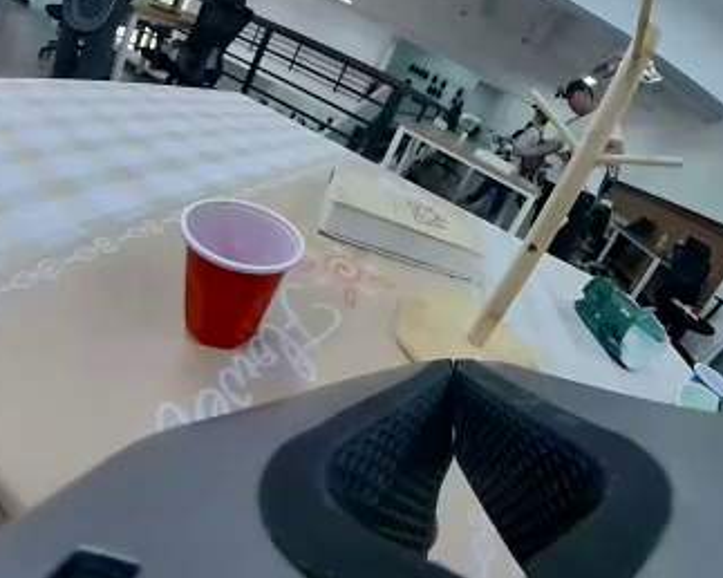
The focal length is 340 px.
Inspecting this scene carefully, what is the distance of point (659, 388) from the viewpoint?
0.376m

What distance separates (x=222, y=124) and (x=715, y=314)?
412.4 centimetres

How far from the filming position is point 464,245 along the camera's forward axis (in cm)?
43.4

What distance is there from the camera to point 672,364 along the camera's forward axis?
463 mm

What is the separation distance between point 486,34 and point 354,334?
5.001 m

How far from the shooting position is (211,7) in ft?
5.924

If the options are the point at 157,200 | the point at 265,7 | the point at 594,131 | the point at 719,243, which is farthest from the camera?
the point at 265,7

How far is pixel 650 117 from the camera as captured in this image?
133.42 inches

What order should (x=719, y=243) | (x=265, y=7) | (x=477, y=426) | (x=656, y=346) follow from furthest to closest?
1. (x=265, y=7)
2. (x=719, y=243)
3. (x=656, y=346)
4. (x=477, y=426)

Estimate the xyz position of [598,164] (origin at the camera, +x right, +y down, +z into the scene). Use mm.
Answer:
(188, -93, 214)

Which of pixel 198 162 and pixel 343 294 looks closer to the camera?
pixel 343 294

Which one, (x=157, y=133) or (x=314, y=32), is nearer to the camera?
(x=157, y=133)

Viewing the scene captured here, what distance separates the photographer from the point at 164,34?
207.9cm

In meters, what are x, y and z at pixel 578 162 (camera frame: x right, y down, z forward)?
(0.171, -0.096, 0.219)

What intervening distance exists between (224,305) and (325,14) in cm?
532.2

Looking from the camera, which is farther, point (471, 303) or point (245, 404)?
point (471, 303)

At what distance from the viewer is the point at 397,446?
0.295 ft

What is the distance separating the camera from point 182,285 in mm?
256

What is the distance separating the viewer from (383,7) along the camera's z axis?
363.9 centimetres

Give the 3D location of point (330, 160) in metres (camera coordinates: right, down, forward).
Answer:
(-0.071, -0.255, 0.662)

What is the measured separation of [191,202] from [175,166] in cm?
8.1

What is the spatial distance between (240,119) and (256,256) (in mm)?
528
